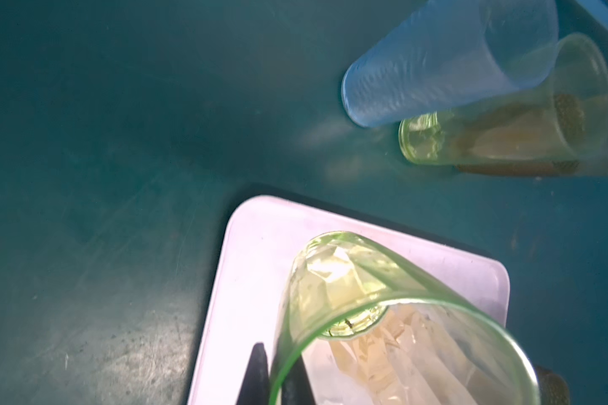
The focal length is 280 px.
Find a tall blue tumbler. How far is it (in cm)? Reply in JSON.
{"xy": [471, 48], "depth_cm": 16.6}
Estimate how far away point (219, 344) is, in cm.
23.6
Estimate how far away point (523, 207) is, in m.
0.40
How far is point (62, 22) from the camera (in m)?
0.20
